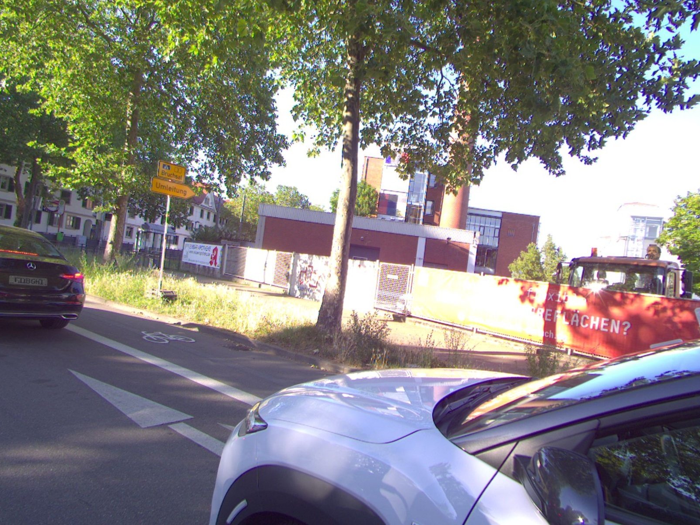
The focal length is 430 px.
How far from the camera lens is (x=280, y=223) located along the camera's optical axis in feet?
98.7

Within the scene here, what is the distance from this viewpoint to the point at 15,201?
50.8 m

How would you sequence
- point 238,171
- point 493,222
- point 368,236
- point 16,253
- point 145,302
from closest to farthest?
point 16,253
point 145,302
point 238,171
point 368,236
point 493,222

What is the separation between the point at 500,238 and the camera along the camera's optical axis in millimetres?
61739

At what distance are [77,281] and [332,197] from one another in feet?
164

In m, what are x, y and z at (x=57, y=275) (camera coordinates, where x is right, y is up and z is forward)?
(-3.93, -0.17, 5.96)

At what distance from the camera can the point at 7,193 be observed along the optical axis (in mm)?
49925

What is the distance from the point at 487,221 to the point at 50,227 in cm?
5922

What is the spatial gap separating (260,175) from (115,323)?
446 inches

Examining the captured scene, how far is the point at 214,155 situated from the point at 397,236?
1332cm

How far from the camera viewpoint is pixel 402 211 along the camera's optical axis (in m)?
54.2

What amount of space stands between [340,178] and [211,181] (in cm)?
1358

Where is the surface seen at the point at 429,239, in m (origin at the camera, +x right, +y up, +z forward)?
(5.47, 1.49, 29.27)

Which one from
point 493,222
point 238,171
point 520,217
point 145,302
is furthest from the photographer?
point 493,222

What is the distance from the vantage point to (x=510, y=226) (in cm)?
6165

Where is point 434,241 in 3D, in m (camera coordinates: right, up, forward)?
(5.81, 1.37, 29.23)

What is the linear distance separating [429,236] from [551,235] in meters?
31.0

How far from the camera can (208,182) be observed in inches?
792

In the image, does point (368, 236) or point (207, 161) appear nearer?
point (207, 161)

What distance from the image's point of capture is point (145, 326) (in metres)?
8.38

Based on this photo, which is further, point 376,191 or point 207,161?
point 376,191

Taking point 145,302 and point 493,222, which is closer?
point 145,302

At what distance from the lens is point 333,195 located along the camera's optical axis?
5583 cm
